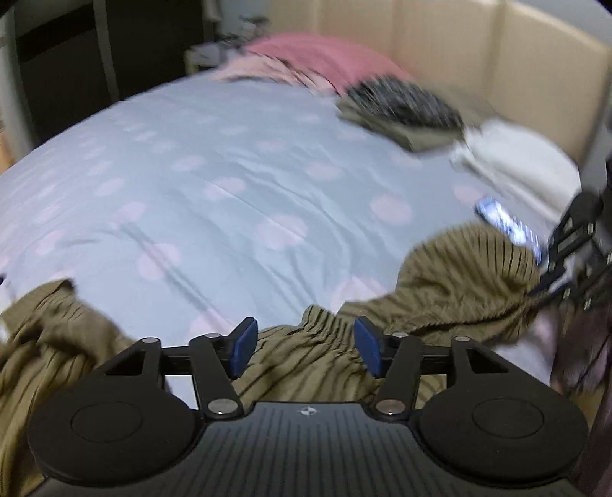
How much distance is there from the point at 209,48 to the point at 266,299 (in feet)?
6.072

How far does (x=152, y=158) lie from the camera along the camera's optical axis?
55.6 centimetres

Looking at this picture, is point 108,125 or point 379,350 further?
point 108,125

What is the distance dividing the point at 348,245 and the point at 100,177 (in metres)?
0.580

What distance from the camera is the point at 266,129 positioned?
631 mm

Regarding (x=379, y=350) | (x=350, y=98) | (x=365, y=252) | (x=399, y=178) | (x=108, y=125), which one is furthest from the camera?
(x=108, y=125)

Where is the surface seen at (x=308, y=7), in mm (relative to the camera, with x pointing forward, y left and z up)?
(1090, 12, 1282)

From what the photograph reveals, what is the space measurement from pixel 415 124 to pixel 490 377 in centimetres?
59.1

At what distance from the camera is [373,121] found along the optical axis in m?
0.589

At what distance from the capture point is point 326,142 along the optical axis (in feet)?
1.882

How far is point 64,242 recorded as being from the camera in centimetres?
36.5

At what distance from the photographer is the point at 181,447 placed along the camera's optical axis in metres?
0.042

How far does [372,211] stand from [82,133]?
1.164 meters

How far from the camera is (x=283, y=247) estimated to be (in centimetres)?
35.9

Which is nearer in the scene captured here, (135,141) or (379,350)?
(379,350)

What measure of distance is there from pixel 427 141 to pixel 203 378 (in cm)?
60.6

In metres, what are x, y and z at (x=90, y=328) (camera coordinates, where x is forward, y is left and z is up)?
(0.198, 0.203, -0.072)

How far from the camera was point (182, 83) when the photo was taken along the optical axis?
1.143 m

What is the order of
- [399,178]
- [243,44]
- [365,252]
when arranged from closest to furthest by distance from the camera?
[365,252] → [399,178] → [243,44]

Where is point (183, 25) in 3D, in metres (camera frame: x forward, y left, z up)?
(1.530, 0.991, 1.757)

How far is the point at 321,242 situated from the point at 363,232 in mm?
61

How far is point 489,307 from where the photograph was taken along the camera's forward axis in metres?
0.225
